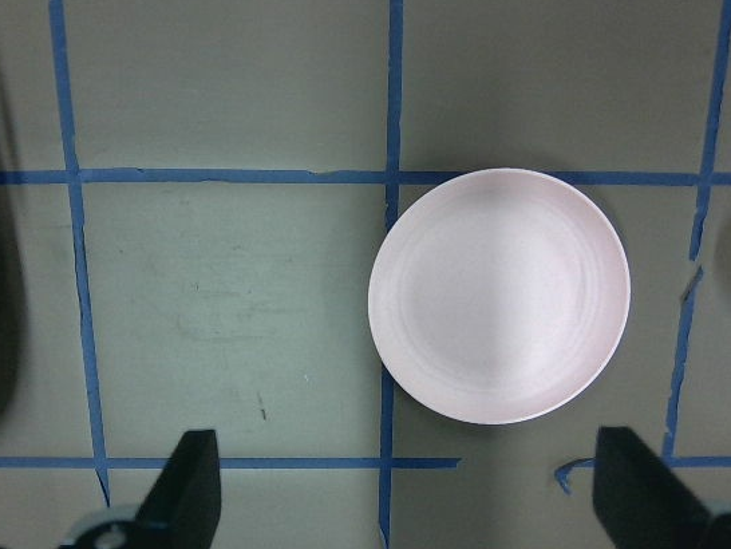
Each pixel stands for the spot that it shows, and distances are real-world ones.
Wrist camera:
The distance from point (514, 538) to point (485, 44) is 405 mm.
The distance from point (513, 332) to point (637, 263) is 110 mm.
The distance from point (498, 241) to point (382, 145) is 114 mm.
From the lens, point (514, 538) is about 539 mm away.
Point (513, 332) sits 495 mm from the camera.
Relative to the camera, point (498, 241) sits at a depth of 479 mm.
The image puts point (637, 263) at a depth of 490 mm.
Relative to the camera, point (485, 44) sits at a depth of 453 mm.
